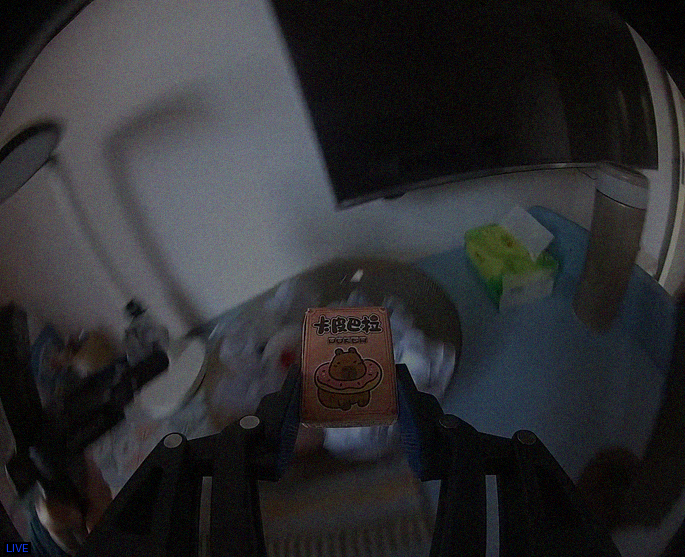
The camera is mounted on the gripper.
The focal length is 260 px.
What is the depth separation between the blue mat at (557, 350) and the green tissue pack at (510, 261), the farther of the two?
The green tissue pack at (510, 261) is 5.6 cm farther back.

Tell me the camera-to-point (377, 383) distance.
Close to 10.3 cm.

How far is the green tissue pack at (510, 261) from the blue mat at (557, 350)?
It's about 12.3 cm.

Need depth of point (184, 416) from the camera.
Maybe 30.2 cm.

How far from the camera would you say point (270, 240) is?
Maybe 37.9 cm.

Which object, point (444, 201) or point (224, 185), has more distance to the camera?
Point (444, 201) is further away.

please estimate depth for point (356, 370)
Depth: 10.7 cm.

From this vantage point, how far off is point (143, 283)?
It's roughly 37.7 cm from the lens.

